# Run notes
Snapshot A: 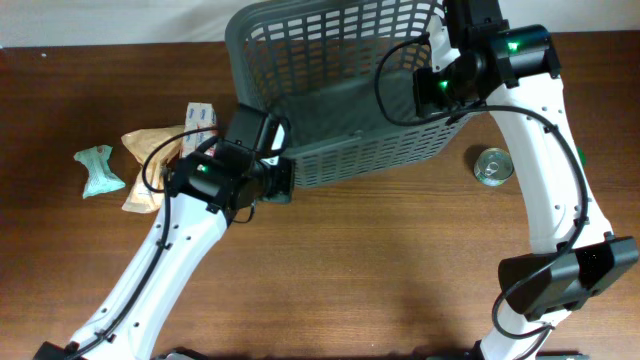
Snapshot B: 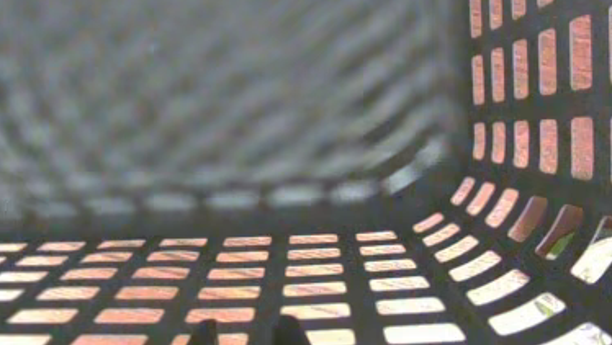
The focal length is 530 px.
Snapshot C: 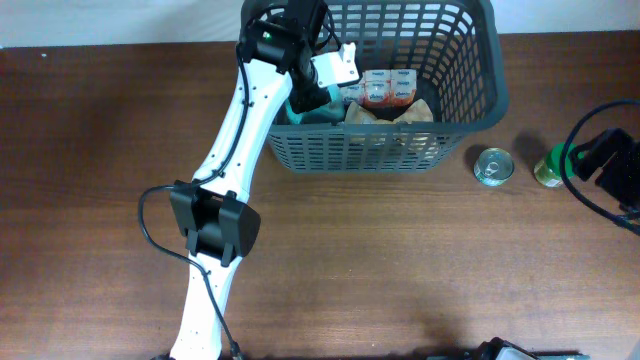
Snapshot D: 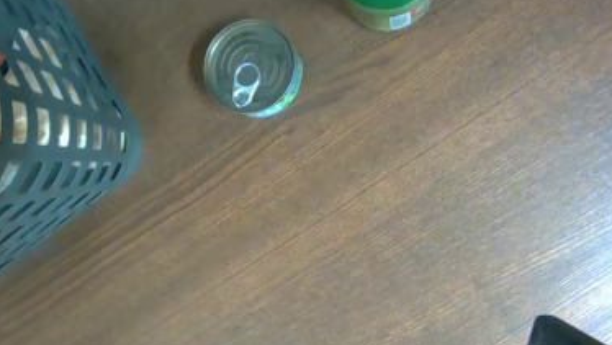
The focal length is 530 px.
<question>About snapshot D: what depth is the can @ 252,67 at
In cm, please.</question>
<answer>around 41.5 cm</answer>
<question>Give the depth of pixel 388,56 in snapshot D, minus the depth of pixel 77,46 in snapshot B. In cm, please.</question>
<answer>11.0 cm</answer>
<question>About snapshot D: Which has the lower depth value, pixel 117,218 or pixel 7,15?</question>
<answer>pixel 7,15</answer>
